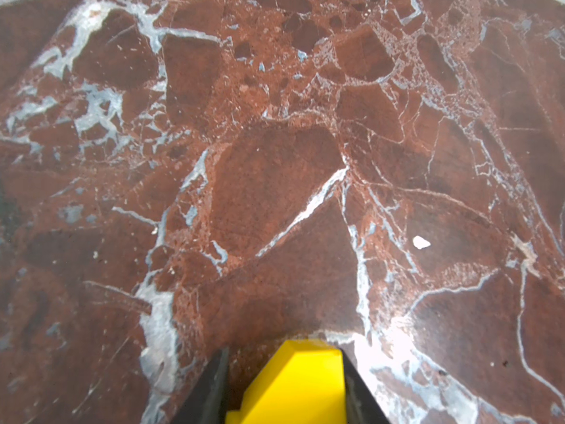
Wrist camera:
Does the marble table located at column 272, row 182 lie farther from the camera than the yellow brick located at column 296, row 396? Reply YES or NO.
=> YES.
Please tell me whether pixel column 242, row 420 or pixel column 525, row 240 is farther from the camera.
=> Pixel column 525, row 240.
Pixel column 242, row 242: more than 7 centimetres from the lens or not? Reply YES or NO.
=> YES.
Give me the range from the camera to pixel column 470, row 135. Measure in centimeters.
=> About 14.1 centimetres.
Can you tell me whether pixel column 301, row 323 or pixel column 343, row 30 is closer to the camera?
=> Pixel column 301, row 323.
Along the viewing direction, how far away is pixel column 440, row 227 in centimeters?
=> About 12.4 centimetres.
